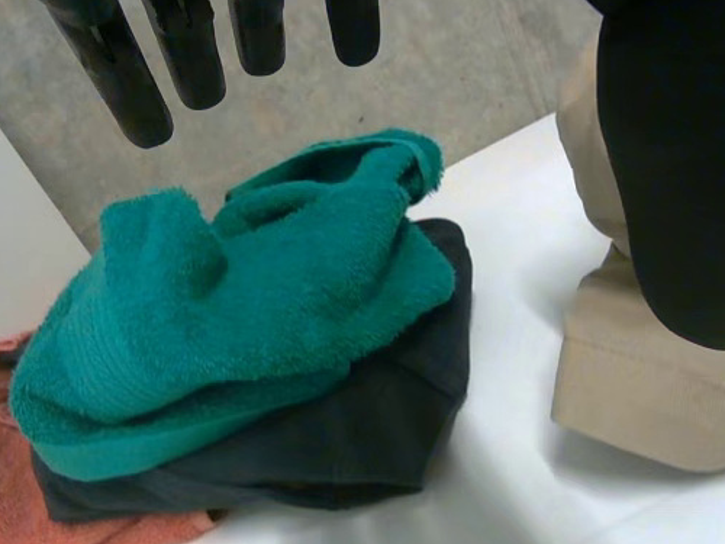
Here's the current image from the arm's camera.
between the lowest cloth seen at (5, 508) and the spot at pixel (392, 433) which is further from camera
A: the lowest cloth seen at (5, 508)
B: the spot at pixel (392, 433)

A

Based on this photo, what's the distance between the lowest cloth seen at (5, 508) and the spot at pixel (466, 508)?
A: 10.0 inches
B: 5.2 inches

A

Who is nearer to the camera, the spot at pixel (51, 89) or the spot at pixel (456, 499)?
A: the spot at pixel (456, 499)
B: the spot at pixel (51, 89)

A

